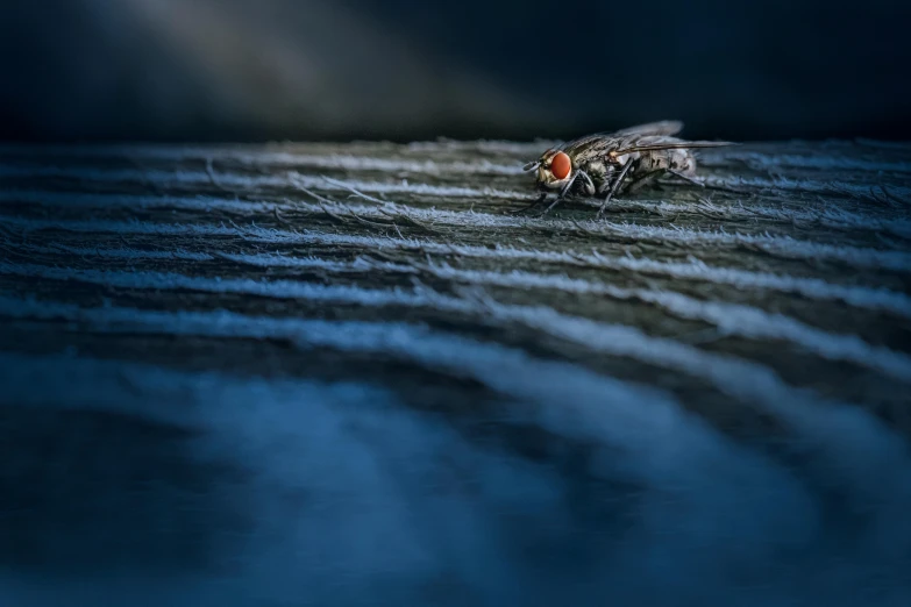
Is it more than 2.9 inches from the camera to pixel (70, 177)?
no
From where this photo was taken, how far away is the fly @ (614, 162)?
Depth: 5.8 centimeters.
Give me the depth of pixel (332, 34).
Depth: 5.8 centimeters.
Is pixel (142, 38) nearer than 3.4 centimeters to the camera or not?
no
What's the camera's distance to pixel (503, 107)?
Approximately 6.1 centimeters.
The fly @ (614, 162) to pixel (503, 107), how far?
My estimate is 0.7 centimeters.
